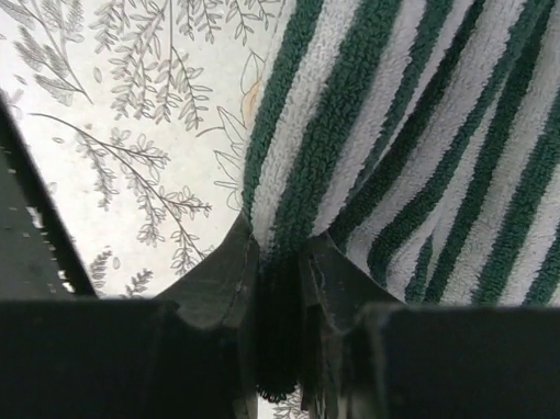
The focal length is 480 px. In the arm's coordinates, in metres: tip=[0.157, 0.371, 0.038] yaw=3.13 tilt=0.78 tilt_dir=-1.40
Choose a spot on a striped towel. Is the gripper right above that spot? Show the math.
Striped towel: at (496, 131)
Spot straight below the gripper: (299, 195)
Error right in the picture ~ 0.066 m
Error up in the picture ~ 0.027 m
Picture right, in the arm's axes = (cos(yaw), sin(yaw)) = (cos(3.13), sin(3.13)) = (-1.000, 0.012)
Picture up, in the arm's axes = (-sin(yaw), cos(yaw)) = (-0.012, -1.000)
Move = error right * picture right + error up * picture up = 0.066 * (-1.000, 0.012) + 0.027 * (-0.012, -1.000) = (-0.066, -0.026) m
Target = tip + move = (0.157, 0.371) + (-0.066, -0.026) = (0.091, 0.345) m
Length of the move = sqrt((-0.066)**2 + (-0.026)**2) = 0.071 m
Lined up (within 0.02 m)? 0.071 >= 0.02, so no
